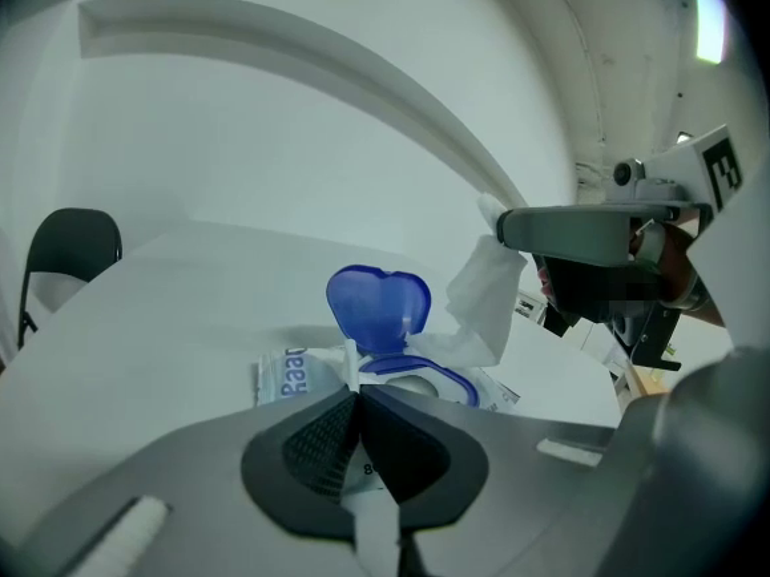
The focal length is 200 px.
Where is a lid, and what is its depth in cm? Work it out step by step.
Location: (375, 305)
Edge pixels: (368, 353), (382, 271)
Apparent size = √((382 - 368)² + (353 - 271)²) = 83 px
True size ≈ 6.9 cm
Depth = focal length · true size / apparent size = 200 · 6.9 / 83 = 16.6 cm
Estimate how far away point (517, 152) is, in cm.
100.3
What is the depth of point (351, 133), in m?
0.669
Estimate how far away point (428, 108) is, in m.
0.681
